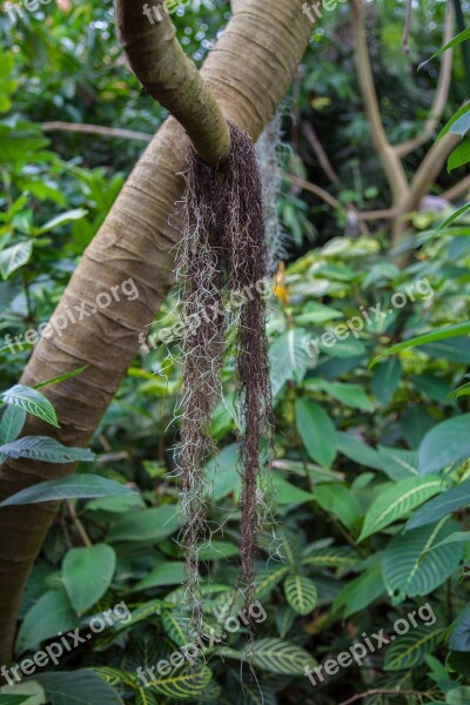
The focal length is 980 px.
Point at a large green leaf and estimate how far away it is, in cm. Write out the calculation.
Location: (78, 689)
Opposite edges: (35, 678), (121, 699)
Size in the image = sqrt((121 - 35)**2 + (699 - 678)**2) = 89 px
True size ~ 15.1 cm
Distance from the camera = focal length * true size / size in the image = 980 * 15.1 / 89 = 166.3 cm
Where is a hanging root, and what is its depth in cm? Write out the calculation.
Location: (242, 290)
Opposite edges: (200, 615), (232, 125)
Size in the image = sqrt((232 - 200)**2 + (615 - 125)**2) = 491 px
True size ~ 78.8 cm
Distance from the camera = focal length * true size / size in the image = 980 * 78.8 / 491 = 157.3 cm
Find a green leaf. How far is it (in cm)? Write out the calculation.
Location: (275, 657)
Opposite edges: (220, 649), (315, 663)
Size in the image = sqrt((315 - 220)**2 + (663 - 649)**2) = 96 px
True size ~ 18.2 cm
Distance from the camera = focal length * true size / size in the image = 980 * 18.2 / 96 = 185.8 cm
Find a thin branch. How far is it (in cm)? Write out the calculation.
Location: (95, 131)
Opposite edges: (40, 123), (152, 136)
Size in the image = sqrt((152 - 40)**2 + (136 - 123)**2) = 113 px
True size ~ 37.6 cm
Distance from the camera = focal length * true size / size in the image = 980 * 37.6 / 113 = 326.1 cm
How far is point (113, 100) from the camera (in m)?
4.23
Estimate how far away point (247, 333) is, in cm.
161.3
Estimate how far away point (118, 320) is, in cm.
167.6
